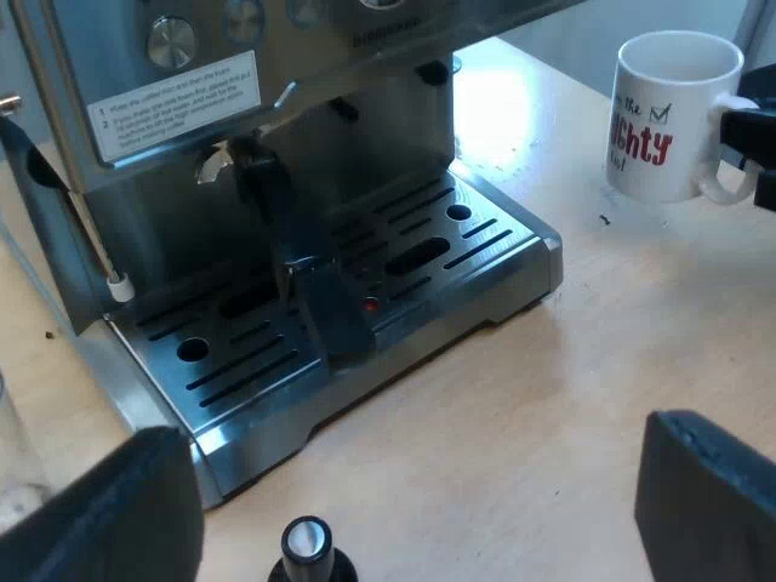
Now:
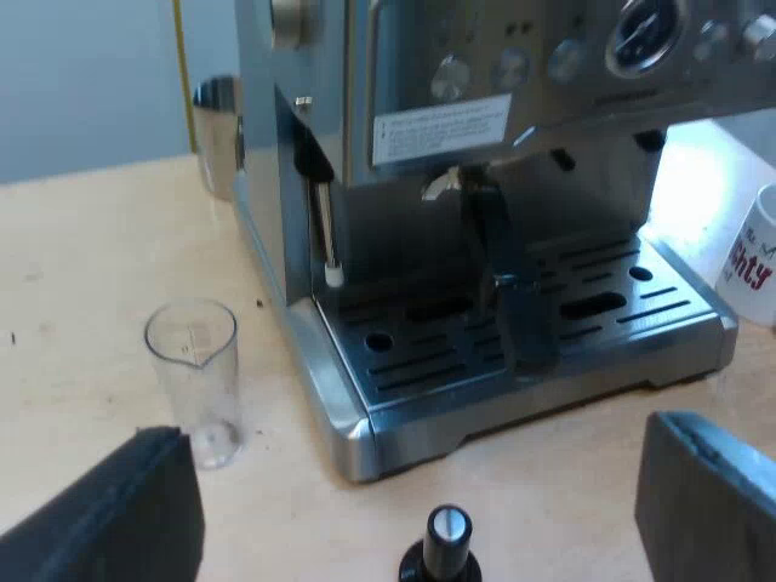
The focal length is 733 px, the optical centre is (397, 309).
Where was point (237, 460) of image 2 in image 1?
hidden
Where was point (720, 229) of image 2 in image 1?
[528, 147]
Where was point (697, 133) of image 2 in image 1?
[490, 54]
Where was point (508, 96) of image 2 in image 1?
[250, 52]
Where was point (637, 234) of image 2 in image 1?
[448, 171]
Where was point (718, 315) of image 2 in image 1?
[541, 238]
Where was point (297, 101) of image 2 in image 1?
[0, 99]
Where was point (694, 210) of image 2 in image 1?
[499, 132]
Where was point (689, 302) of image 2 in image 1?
[510, 231]
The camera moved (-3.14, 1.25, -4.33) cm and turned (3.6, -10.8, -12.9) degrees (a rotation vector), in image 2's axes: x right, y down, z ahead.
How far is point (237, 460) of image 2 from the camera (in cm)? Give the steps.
Same point in image 1: hidden, so can't triangulate
Estimated depth ≈ 49.9 cm
